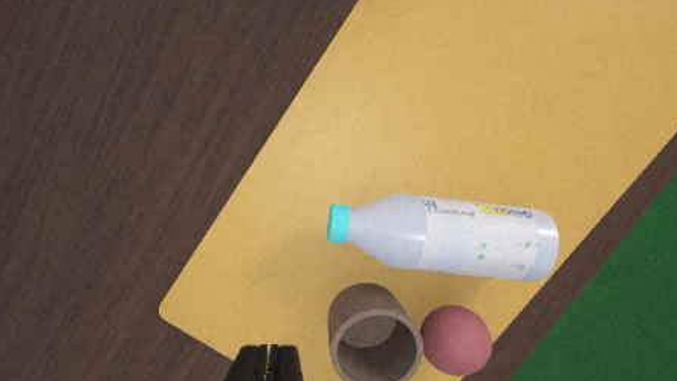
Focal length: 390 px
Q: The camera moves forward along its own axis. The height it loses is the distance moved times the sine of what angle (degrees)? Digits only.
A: 80
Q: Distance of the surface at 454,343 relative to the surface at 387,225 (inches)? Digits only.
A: 4.3
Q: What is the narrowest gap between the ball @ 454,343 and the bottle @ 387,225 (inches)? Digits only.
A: 1.2
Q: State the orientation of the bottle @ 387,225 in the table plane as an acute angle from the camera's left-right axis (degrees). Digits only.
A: 8
